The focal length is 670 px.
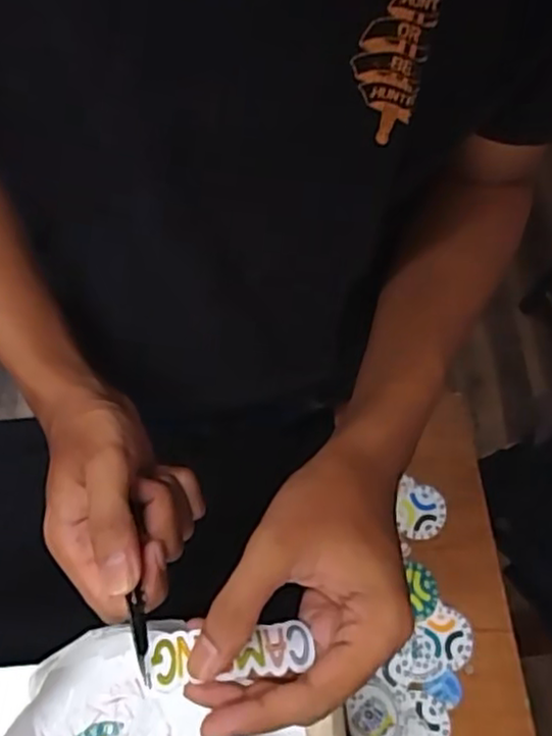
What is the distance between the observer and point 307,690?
0.281 metres

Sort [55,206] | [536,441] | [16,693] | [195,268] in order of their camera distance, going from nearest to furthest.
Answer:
[55,206]
[195,268]
[16,693]
[536,441]

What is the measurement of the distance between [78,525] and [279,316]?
0.579ft

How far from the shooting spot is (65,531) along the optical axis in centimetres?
34.0

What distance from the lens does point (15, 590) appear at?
65.1 cm

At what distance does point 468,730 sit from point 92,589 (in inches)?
18.79

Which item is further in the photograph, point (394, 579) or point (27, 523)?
point (27, 523)

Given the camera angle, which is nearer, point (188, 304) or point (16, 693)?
point (188, 304)

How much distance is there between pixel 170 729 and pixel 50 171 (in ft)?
1.280

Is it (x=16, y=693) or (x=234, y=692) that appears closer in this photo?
(x=234, y=692)

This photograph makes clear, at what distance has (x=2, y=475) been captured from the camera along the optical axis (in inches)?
27.28

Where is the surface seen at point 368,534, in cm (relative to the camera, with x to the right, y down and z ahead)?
(4.3, 7.6, 31.2)

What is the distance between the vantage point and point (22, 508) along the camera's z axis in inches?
27.08

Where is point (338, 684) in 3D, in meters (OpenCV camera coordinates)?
(0.025, 0.130, 0.281)

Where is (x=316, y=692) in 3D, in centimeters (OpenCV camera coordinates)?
(1.7, 13.3, 28.0)

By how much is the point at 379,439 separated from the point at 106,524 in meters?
0.140

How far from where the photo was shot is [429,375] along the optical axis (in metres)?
0.363

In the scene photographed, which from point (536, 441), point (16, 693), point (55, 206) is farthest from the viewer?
point (536, 441)

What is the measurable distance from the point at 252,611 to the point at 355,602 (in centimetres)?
4.5

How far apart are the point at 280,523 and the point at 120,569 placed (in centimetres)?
7.8

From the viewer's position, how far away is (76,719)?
0.483 m

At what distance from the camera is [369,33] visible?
0.844 feet

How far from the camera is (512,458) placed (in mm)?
999
